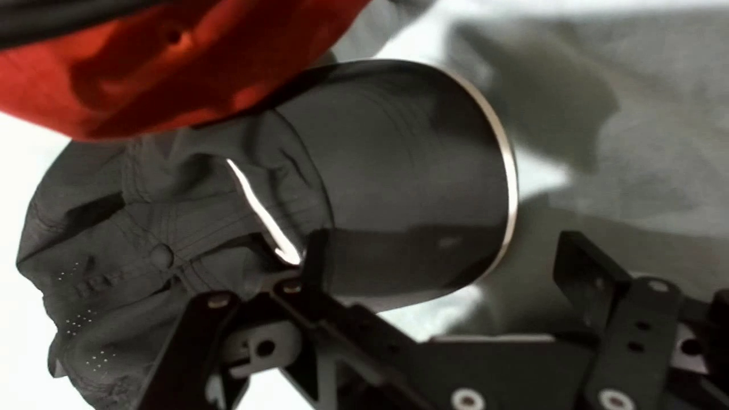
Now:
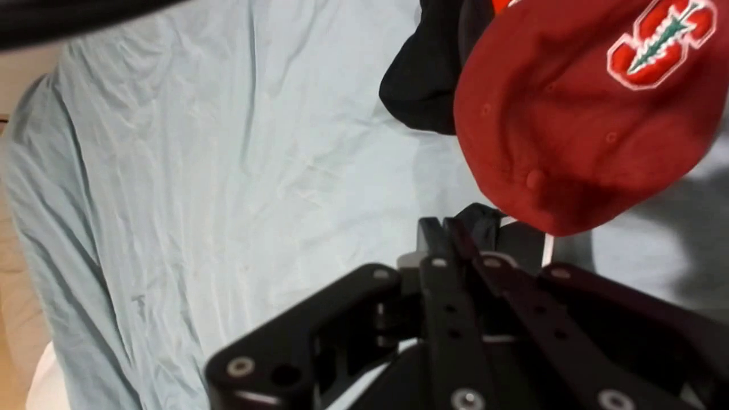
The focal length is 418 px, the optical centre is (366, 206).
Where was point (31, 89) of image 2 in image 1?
out of view
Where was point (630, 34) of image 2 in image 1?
out of view
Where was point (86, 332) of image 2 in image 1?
out of view
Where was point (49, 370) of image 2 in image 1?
out of view
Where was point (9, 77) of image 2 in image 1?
out of view
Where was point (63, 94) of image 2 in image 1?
out of view
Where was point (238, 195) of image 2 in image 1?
out of view
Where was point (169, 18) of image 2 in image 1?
out of view
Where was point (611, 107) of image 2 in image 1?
out of view
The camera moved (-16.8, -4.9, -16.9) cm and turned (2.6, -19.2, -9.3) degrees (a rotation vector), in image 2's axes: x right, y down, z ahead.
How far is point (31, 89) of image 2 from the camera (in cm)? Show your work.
Same point in image 1: out of view, so can't triangulate
Depth ~ 119.3 cm
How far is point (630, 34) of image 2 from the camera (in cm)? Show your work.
Same point in image 1: out of view, so can't triangulate
Depth ~ 25.5 cm
